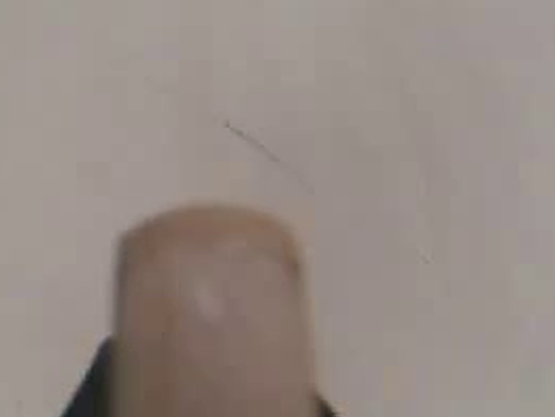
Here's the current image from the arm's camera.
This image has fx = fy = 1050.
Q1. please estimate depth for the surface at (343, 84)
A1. 0.466m, roughly.

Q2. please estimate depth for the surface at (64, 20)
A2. 0.545m, roughly.

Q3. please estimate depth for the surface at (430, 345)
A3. 0.361m, roughly.

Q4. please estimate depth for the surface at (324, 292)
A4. 0.384m, roughly.

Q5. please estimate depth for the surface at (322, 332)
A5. 0.371m, roughly.

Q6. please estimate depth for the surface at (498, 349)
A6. 0.355m, roughly.

